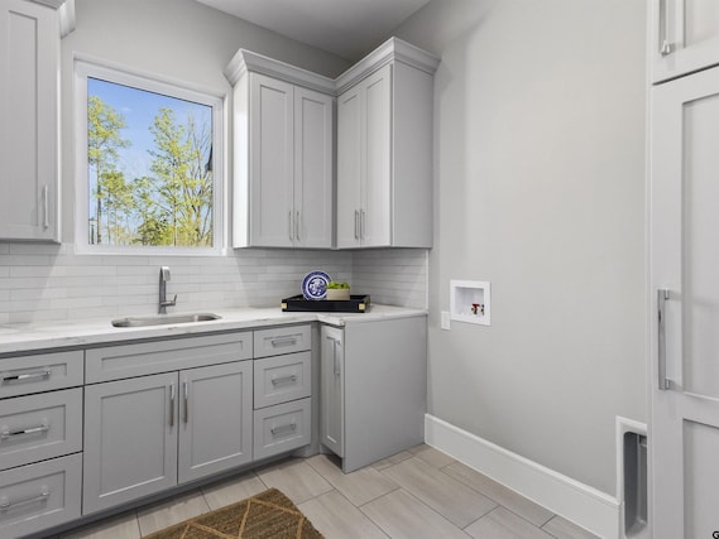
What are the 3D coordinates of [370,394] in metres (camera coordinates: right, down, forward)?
(0.07, 0.78, 2.41)

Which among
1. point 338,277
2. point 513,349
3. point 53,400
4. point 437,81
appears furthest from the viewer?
point 338,277

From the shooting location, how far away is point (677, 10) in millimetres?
1216

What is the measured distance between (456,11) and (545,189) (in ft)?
4.51

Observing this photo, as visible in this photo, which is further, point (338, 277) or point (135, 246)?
point (338, 277)

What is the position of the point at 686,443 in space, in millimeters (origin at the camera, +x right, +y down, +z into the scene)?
(1001, 534, 1215)

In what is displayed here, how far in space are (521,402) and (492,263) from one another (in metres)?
0.78

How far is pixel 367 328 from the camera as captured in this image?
7.86 ft

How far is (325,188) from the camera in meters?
2.94

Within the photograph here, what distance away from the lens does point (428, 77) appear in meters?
2.65

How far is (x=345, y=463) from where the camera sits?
2.28 m

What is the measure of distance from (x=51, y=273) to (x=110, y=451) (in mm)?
1080

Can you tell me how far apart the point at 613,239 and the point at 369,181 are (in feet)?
4.86

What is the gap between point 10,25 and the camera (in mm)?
1805

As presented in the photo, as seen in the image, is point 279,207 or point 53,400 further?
point 279,207

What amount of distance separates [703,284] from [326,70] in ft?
10.00

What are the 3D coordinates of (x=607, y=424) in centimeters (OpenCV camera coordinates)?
(112, 70, 179)

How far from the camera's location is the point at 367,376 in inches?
94.3

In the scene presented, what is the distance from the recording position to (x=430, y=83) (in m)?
2.66

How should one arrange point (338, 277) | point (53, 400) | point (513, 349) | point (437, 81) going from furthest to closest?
point (338, 277) > point (437, 81) > point (513, 349) > point (53, 400)

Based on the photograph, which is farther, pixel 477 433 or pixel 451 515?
pixel 477 433

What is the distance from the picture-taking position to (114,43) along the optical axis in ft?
7.73

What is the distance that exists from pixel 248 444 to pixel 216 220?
1551 mm
